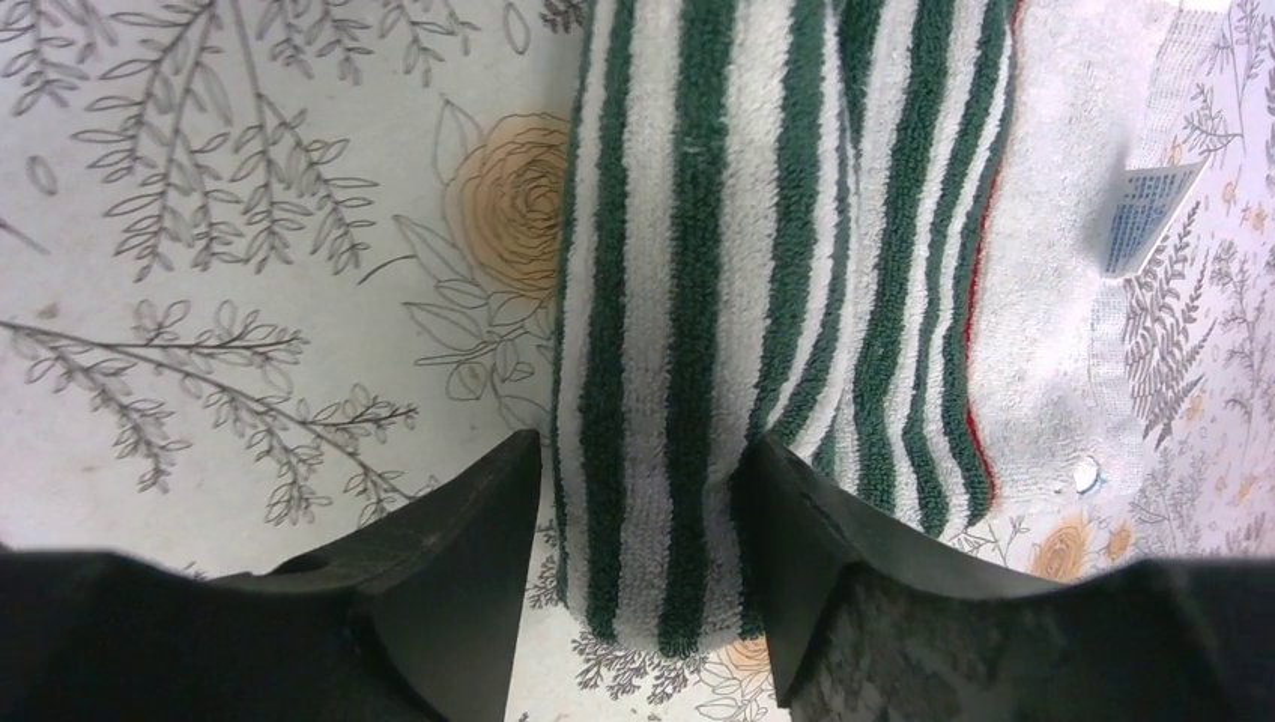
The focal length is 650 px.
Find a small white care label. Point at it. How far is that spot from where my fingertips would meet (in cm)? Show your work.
Where the fingertips would meet: at (639, 444), depth ≈ 14.9 cm
Small white care label: at (1153, 191), depth ≈ 20.7 cm
Ahead = object depth - fingertip depth = 20.7 - 14.9 = 5.8 cm
Right of the fingertips ≈ 16.4 cm
Down from the fingertips ≈ -7.4 cm
Distance = √(ahead² + right² + down²) = √(5.8² + 16.4² + (-7.4)²) = 18.9 cm
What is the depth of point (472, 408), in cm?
14.6
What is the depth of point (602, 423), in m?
0.12
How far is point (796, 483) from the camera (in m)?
0.11
